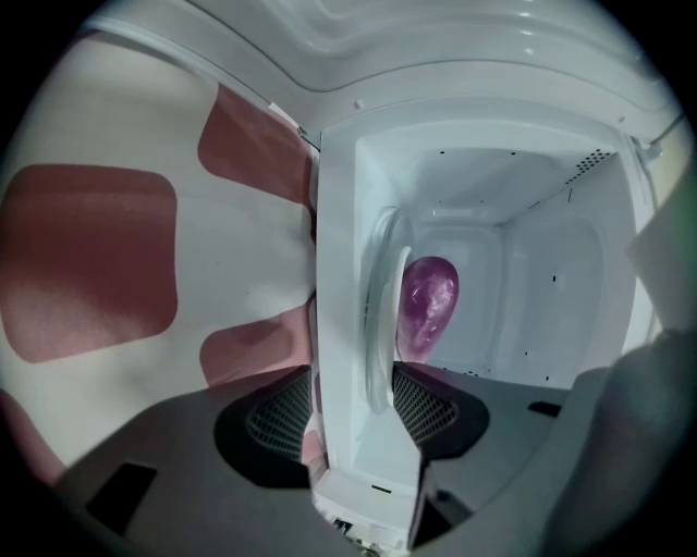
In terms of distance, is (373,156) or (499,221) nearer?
(373,156)

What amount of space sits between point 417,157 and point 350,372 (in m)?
0.17

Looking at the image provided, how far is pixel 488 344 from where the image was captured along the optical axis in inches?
9.90

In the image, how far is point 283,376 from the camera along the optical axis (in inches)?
3.00

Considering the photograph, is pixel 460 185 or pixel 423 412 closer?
pixel 423 412

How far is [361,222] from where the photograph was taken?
0.10 meters

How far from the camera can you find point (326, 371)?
0.11 metres

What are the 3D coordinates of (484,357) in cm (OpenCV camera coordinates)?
(26.3, 14.8, 25.4)

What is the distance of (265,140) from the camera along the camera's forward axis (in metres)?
0.08

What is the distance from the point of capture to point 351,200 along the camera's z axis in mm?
92

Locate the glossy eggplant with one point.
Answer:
(428, 302)

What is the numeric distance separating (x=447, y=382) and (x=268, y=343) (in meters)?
0.10

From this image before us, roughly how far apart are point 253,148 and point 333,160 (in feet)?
0.16

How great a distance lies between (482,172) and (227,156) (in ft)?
0.72

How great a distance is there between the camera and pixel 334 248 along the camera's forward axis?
0.10 meters

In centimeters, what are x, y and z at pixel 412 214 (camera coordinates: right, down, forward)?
(10.6, -11.6, 26.0)

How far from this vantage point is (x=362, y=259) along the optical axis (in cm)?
10.2

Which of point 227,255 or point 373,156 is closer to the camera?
point 227,255

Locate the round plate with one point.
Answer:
(382,314)
